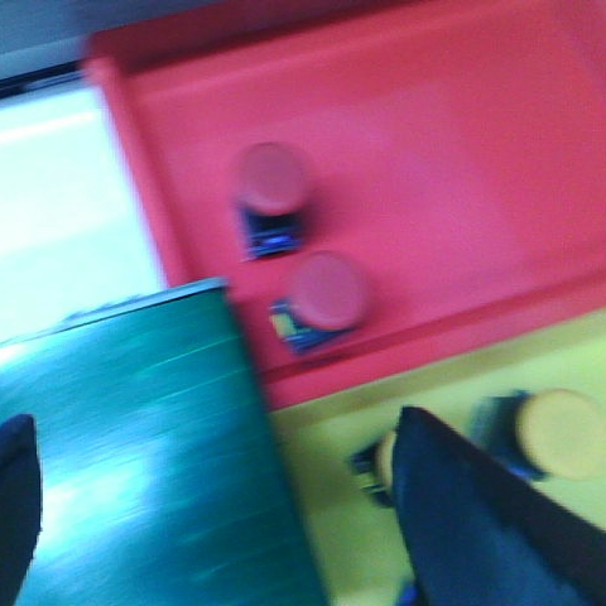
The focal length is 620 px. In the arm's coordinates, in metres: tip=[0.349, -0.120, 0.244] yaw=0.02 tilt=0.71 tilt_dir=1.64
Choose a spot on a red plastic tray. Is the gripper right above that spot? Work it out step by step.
Red plastic tray: pixel (455, 123)
Going straight down, the gripper lands at: (245, 489)
Gap right in the image ≈ 0.137 m
Gap up in the image ≈ 0.219 m
Image right, in the arm's axes = (cos(yaw), sin(yaw)) = (cos(0.02), sin(0.02)) = (1.000, 0.020)
Image up, in the arm's axes = (-sin(yaw), cos(yaw)) = (-0.020, 1.000)
Move = gap right × image right + gap up × image up = 0.137 × (1.000, 0.020) + 0.219 × (-0.020, 1.000) = (0.133, 0.222) m
New position = tip + move = (0.349, -0.120) + (0.133, 0.222) = (0.482, 0.102) m
Length of the move = √(0.133² + 0.222²) = 0.259 m
Lined up (within 0.02 m)? 0.259 ≥ 0.02, so no
